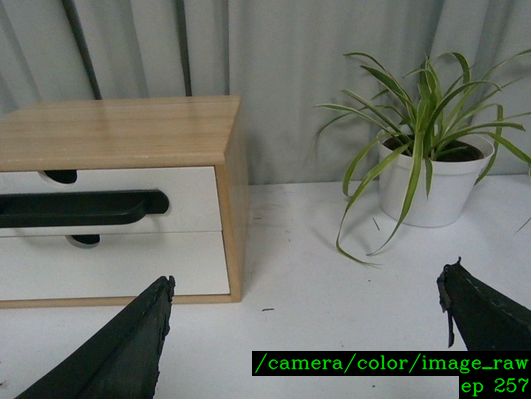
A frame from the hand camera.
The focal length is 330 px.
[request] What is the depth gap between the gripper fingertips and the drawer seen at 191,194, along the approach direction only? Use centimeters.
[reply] 22.6 cm
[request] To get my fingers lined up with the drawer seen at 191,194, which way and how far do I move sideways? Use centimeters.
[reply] left 8.6 cm
